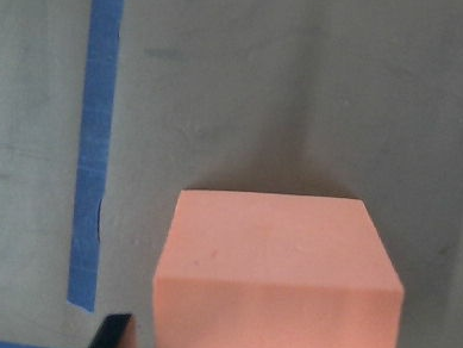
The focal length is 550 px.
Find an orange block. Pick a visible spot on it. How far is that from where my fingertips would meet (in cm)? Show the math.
Where the fingertips would meet: pixel (300, 324), depth ≈ 16.0 cm
Orange block: pixel (279, 289), depth ≈ 13.4 cm
Ahead = object depth − fingertip depth = 13.4 − 16.0 = -2.6 cm
Right of the fingertips ≈ -0.7 cm
Down from the fingertips ≈ -1.8 cm
Distance = √(ahead² + right² + down²) = √((-2.6)² + (-0.7)² + (-1.8)²) = 3.2 cm
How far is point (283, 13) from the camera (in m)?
0.177
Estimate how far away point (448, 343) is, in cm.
20.5
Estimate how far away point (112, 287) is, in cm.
20.0
